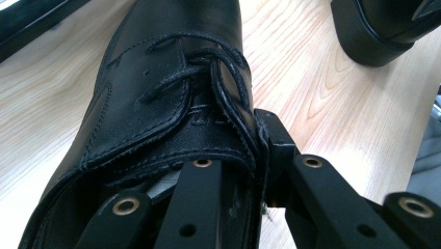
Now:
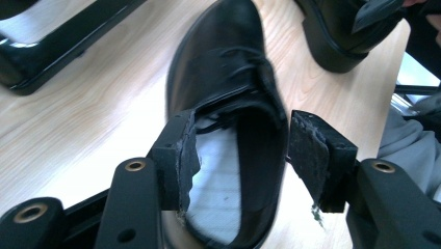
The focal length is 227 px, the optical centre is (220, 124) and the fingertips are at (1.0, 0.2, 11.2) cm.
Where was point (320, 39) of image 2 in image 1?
[354, 23]
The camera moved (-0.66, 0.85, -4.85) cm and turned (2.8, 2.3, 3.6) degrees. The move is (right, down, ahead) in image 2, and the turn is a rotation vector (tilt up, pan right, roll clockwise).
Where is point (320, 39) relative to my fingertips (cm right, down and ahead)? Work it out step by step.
In image 1: (354, 23)
Lens distortion: small
Without the rotation = (354, 23) rotated by (-2.8, -2.3, -3.6) degrees = (333, 30)
Parallax in x = 333 - 320 = 13 px
Pixels from centre = 333 - 220 = 113 px
Depth = (focal length * move right - pixels from centre * move ahead) / parallax = (227 * (-0.66) - 113 * (-4.85)) / 13 = (-149.82 - (-548.05)) / 13 = 398.23 / 13 = 30.6 cm
Right of the camera: about 13.7 cm
Down from the camera: about -11.6 cm
Offset = (right, down, depth) - fingertips = (13.7, -11.6, 30.6) - (1.0, 0.2, 11.2) = (12.7, -11.8, 19.4) cm
Is that point where the fingertips would close? no
